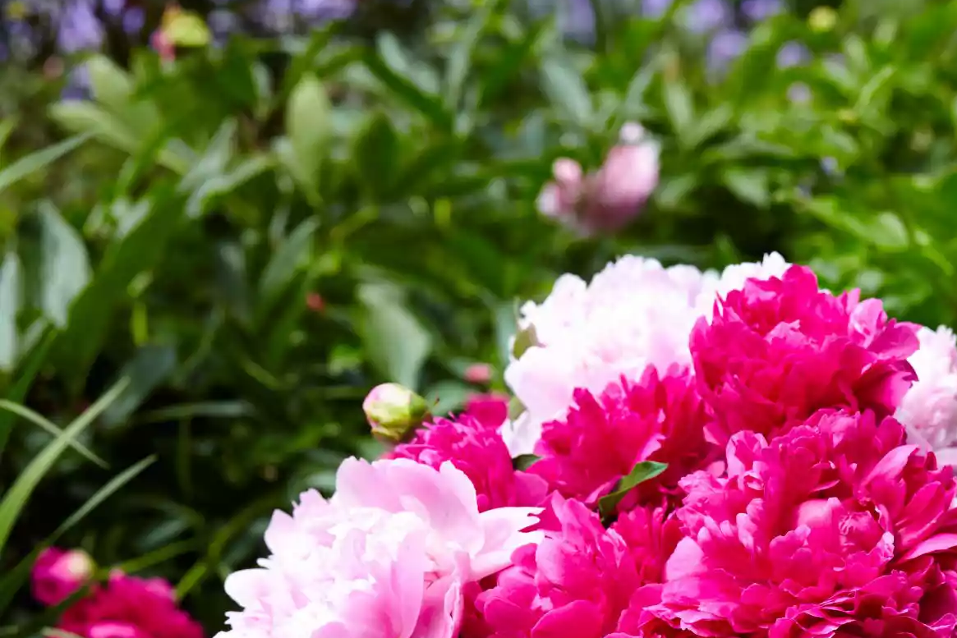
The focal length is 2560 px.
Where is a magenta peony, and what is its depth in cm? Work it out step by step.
Position in the image: (798, 354)
Endpoints: (692, 357), (914, 349)
Size in the image = sqrt((914 - 692)^2 + (357 - 349)^2) = 222 px
Actual size: about 11.6 cm
Distance = focal length * actual size / size in the image = 2560 * 11.6 / 222 = 133.8 cm
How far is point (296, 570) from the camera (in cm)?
133.1
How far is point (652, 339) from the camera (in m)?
1.408
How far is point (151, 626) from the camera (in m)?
2.111
